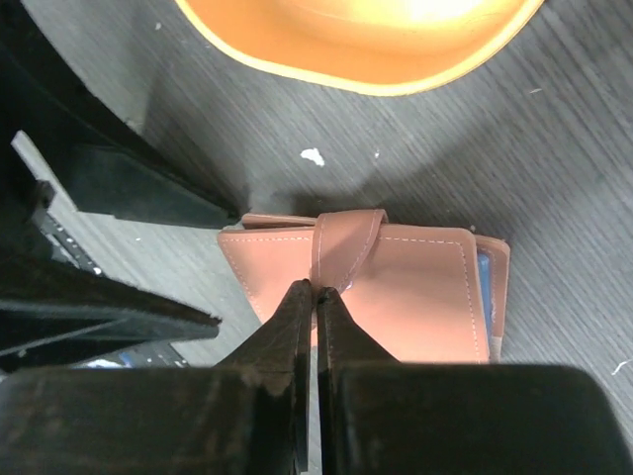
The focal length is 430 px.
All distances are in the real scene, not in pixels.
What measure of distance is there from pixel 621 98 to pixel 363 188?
0.09m

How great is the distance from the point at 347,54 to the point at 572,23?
62mm

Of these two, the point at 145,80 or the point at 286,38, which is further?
the point at 145,80

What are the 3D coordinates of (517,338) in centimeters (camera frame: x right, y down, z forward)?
(8.2, 4.1, 17.2)

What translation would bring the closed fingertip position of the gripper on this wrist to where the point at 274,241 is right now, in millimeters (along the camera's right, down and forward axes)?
(-16, -18, 18)

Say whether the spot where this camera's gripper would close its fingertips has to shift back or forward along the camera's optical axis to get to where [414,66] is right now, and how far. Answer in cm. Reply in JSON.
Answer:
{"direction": "back", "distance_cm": 4.0}

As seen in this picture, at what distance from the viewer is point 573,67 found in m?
0.12

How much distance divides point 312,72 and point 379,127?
0.169ft

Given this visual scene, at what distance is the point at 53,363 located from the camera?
6.68 inches

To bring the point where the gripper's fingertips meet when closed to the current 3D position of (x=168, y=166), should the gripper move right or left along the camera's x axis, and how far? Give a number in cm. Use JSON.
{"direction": "left", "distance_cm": 6.3}

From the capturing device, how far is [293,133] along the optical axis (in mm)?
172

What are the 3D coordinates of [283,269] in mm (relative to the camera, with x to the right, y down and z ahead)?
(-13, 13, 173)

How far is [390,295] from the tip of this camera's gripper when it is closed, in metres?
0.03

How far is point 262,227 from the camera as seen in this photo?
175 millimetres

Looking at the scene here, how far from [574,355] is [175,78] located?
0.652 ft

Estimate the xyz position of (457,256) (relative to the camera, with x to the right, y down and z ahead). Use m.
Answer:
(0.045, 0.006, 0.136)

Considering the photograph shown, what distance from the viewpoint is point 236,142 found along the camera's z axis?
0.19m

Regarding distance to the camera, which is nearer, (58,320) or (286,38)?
(286,38)

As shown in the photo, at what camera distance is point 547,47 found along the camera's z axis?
120 millimetres

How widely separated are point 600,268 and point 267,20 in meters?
0.14

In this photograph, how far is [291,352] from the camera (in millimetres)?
87

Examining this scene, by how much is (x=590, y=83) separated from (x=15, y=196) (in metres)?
0.20

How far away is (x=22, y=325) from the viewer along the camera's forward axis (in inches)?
5.82

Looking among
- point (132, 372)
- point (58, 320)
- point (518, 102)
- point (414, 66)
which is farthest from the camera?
point (58, 320)

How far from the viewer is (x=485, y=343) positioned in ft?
0.50

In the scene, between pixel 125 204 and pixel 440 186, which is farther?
pixel 125 204

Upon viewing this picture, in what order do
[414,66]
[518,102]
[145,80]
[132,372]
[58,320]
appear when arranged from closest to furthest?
[132,372] → [414,66] → [518,102] → [58,320] → [145,80]
